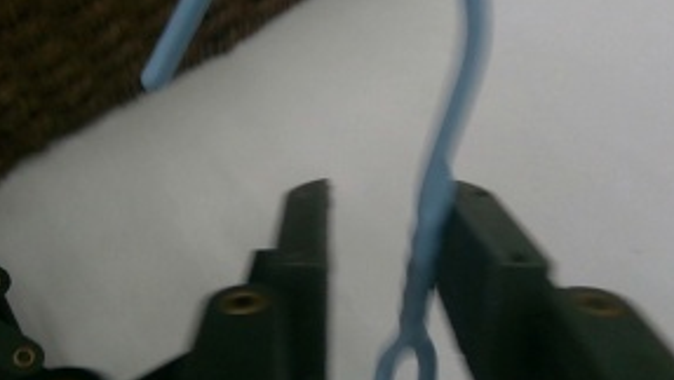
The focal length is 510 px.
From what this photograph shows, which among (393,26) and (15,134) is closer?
(15,134)

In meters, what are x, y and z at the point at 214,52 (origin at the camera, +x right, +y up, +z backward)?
(-0.061, 0.069, -0.256)

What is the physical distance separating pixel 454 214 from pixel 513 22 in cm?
19.5

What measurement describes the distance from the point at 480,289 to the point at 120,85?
21.3 centimetres

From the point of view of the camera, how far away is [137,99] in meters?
0.251

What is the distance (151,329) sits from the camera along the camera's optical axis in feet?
0.644

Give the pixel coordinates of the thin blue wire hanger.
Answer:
[435,200]

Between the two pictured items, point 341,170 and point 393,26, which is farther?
point 393,26

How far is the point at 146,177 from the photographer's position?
23.0 cm

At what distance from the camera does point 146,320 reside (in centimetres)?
19.8

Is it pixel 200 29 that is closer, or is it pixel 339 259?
pixel 339 259

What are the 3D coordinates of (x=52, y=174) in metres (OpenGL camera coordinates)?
(-0.131, 0.007, -0.235)

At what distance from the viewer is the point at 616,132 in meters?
0.216

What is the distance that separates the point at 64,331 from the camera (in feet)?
0.654

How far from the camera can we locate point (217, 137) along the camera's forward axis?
0.775 ft

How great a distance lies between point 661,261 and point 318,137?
0.476 feet

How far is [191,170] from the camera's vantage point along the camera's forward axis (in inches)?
9.02
